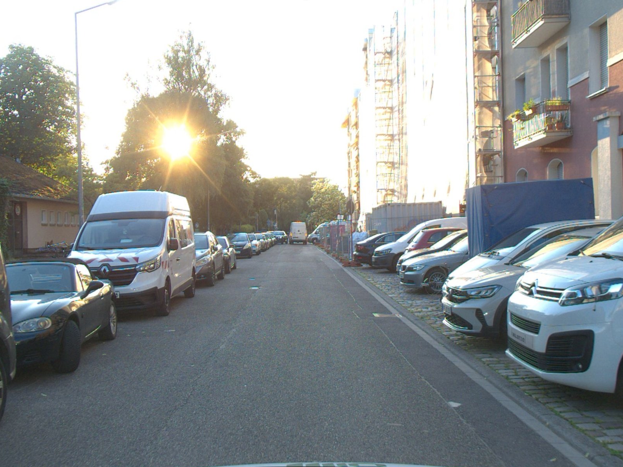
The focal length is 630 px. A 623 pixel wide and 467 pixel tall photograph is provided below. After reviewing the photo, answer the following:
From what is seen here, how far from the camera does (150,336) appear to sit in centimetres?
966

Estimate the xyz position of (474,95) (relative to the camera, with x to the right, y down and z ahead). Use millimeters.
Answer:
(6810, -5504, 26416)

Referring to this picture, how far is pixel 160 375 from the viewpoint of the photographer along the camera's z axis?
6.81 meters

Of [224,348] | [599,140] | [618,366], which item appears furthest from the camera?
[599,140]

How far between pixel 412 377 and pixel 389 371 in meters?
0.31

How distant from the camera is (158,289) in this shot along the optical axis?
11.4 meters

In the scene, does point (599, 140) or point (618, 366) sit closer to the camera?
point (618, 366)

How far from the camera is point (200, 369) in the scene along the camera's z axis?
23.4 feet

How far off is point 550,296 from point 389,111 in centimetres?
4382

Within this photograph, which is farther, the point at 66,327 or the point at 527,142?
the point at 527,142

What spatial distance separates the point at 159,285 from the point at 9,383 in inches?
250

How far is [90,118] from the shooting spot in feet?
168

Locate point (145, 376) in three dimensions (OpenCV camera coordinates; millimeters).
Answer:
(-1789, 1469, 6769)

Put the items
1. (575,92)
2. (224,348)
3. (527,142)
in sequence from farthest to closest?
(527,142) > (575,92) > (224,348)

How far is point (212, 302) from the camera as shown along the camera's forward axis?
14.4 metres

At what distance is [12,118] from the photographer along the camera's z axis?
45.6 meters

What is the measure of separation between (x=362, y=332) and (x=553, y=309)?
15.4ft

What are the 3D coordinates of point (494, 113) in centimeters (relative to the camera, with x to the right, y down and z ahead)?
(815, -512, 2815)

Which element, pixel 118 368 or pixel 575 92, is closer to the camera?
pixel 118 368

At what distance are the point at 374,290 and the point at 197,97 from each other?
2983 cm

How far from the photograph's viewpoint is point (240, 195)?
61.8 meters

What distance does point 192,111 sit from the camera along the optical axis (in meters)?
44.3

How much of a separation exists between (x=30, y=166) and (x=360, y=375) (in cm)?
4714
